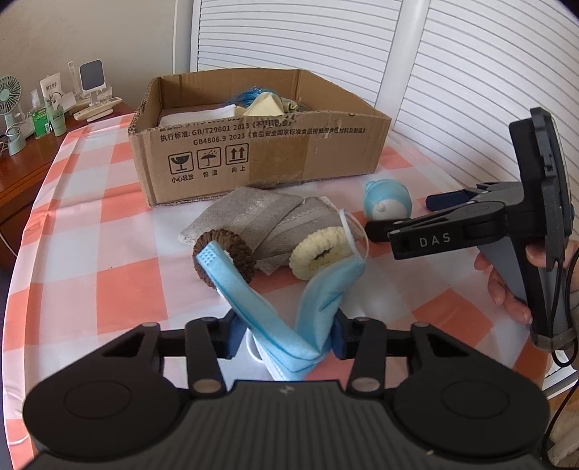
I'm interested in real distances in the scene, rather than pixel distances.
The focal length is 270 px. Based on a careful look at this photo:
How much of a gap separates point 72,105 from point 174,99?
17.85 inches

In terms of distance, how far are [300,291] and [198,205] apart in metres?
0.126

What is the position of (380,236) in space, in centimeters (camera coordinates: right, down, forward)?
(8.2, -0.6, 22.4)

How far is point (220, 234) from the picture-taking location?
0.179 meters

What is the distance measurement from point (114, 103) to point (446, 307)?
0.771 m

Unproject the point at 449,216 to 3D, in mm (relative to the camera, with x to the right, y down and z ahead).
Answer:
(114, -18, 163)

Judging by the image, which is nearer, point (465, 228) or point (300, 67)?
point (465, 228)

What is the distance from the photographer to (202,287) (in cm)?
18.4

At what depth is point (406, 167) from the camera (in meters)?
0.338

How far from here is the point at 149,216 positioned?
22.3 cm

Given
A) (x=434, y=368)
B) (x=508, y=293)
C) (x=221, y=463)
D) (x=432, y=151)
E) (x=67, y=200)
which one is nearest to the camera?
(x=221, y=463)

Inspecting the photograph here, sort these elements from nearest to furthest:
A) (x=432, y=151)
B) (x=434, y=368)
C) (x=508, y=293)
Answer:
(x=434, y=368) → (x=508, y=293) → (x=432, y=151)

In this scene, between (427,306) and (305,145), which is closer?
(427,306)

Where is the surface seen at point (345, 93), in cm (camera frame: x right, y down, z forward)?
(7.9, -19.9, 31.3)

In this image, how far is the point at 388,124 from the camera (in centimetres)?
25.2

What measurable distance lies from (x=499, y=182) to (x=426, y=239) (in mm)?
143

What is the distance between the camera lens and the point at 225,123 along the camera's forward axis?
0.639 ft

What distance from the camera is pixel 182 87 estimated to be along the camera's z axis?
35.5cm

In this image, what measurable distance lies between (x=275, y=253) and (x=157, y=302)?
0.092 m

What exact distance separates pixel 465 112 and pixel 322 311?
18.29 inches

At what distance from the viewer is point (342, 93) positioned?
1.047 feet

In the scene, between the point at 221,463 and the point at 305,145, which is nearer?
the point at 221,463

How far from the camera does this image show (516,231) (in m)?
0.130
